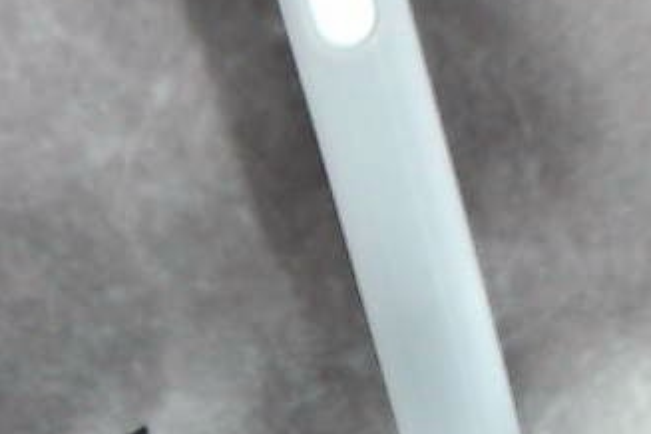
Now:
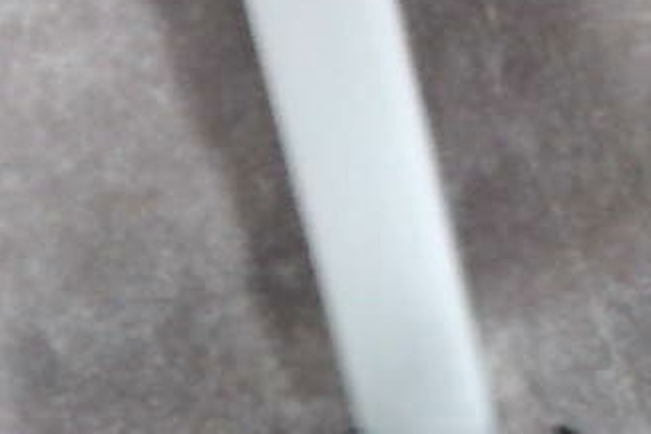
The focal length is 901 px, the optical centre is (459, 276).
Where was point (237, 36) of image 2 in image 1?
[308, 159]
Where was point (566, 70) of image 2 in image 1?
[594, 173]
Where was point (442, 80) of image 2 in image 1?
[487, 187]
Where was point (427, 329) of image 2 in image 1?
[486, 407]
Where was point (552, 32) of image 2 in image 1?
[580, 141]
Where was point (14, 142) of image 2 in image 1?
[119, 260]
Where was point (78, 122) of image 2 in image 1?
[173, 240]
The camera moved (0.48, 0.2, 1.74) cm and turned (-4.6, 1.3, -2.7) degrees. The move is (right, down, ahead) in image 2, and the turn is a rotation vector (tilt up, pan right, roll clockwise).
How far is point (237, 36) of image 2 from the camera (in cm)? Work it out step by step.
Same point in image 1: (308, 159)
Lens distortion: small
Without the rotation = (308, 159) rotated by (4.6, -1.3, 2.7) degrees = (292, 76)
Parallax in x = 292 − 237 = 55 px
Pixels from centre = 292 − 459 = -167 px
Depth = (focal length × move right − pixels from centre × move ahead) ÷ parallax = (901 × 0.48 − (-167) × 1.74) ÷ 55 = (432.48 − (-290.58)) ÷ 55 = 723.06 ÷ 55 = 13.1 cm
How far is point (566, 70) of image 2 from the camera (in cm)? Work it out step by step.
Same point in image 1: (594, 173)
Lens distortion: small
Without the rotation = (594, 173) rotated by (4.6, -1.3, 2.7) degrees = (581, 105)
Parallax in y = 105 − 70 = 35 px
Pixels from centre = 105 − 276 = -171 px
Depth = (focal length × move down − pixels from centre × move ahead) ÷ parallax = (901 × 0.2 − (-171) × 1.74) ÷ 35 = (180.2 − (-297.54)) ÷ 35 = 477.74 ÷ 35 = 13.6 cm
